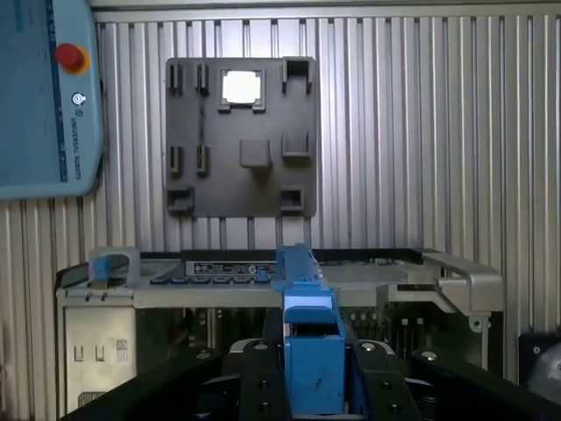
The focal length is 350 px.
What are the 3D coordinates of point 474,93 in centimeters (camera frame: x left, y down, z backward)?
(-27.3, -17.0, -47.9)

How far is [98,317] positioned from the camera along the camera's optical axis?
317 mm

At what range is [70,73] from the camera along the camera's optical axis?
0.437 metres

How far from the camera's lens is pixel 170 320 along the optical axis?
413 millimetres

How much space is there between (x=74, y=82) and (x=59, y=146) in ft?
0.282

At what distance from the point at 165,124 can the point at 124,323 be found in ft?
0.899

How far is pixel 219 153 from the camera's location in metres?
0.472

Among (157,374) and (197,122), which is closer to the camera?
(157,374)

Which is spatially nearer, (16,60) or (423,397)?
(423,397)

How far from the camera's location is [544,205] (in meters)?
0.483

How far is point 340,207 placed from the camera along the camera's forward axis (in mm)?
480

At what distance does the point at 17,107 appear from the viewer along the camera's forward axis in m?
0.446

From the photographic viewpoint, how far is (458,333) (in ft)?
1.223

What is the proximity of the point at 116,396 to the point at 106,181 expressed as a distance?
45.5cm

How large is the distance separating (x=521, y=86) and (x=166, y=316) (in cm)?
56.6

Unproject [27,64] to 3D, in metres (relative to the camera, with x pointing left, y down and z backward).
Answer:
(0.326, -0.194, -0.441)

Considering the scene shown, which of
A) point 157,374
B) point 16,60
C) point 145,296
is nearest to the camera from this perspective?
point 157,374

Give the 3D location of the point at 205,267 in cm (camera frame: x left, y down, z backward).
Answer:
(10.0, 7.1, -46.3)

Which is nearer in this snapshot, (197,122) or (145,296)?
(145,296)

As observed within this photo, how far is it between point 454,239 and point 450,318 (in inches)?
5.13

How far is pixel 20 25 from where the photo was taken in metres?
0.439

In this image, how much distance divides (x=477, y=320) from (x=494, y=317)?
0.015m

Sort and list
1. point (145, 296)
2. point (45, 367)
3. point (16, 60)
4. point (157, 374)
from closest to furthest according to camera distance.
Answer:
point (157, 374), point (145, 296), point (16, 60), point (45, 367)
